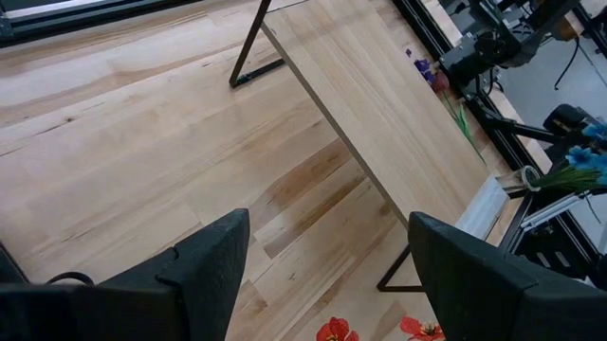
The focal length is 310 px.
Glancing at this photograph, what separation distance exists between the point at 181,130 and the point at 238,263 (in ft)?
1.241

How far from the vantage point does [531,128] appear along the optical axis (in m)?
0.688

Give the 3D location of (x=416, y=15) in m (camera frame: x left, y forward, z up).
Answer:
(-0.275, 0.752, 0.389)

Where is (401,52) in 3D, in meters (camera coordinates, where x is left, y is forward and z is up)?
(-0.144, 0.456, 0.180)

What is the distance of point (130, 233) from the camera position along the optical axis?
36.1cm

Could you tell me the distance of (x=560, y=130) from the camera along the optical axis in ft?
1.727

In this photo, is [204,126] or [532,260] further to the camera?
[532,260]

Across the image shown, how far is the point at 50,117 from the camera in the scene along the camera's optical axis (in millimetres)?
362

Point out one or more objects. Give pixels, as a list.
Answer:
- small clear vase [524, 180]

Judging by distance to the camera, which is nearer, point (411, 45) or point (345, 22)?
point (345, 22)

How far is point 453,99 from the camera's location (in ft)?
2.402

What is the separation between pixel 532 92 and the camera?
1.613 m

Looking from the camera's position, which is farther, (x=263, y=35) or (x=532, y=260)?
(x=532, y=260)

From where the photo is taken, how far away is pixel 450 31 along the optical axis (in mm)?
804

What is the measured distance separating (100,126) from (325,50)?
0.981 feet

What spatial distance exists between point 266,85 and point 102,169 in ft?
0.885

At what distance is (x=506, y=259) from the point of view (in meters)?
0.072

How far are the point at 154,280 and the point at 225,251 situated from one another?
0.022 m
